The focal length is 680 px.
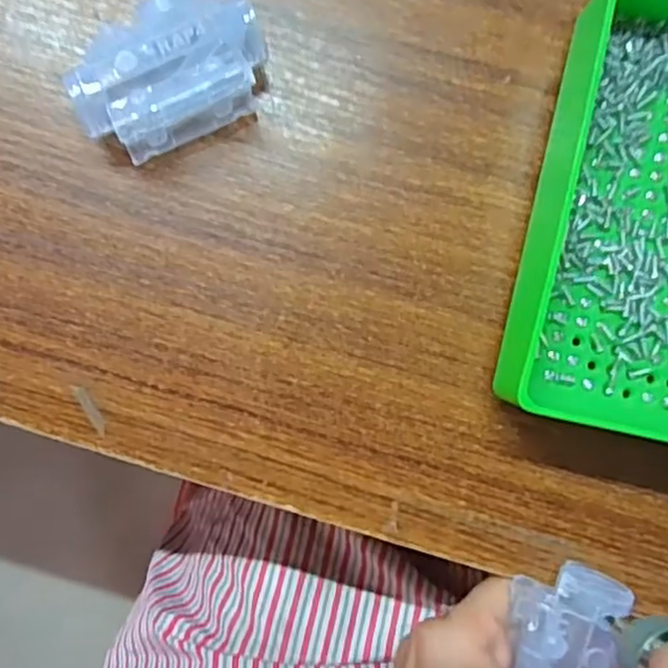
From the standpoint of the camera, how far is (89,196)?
0.250 metres

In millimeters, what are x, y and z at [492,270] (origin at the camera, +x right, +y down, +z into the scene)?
(58, -24, 265)

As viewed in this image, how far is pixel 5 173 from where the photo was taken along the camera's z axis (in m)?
0.248

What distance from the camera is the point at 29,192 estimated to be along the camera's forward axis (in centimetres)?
24.9

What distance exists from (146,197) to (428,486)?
152mm

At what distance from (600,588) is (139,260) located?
202 millimetres

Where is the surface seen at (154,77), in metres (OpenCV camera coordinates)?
(-0.062, -0.088, 0.228)

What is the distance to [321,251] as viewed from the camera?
10.19 inches

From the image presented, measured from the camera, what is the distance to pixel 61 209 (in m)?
0.249

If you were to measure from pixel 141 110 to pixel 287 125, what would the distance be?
0.187 feet

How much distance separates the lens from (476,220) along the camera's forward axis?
0.265m

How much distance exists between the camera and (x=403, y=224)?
0.261m

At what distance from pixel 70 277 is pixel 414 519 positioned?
0.520 feet

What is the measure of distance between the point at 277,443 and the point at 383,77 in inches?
5.65

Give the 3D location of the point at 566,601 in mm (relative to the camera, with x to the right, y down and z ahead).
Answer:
(78, 92, 245)

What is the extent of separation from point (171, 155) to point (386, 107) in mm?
83

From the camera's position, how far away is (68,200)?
0.818ft

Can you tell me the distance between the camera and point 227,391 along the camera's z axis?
255mm
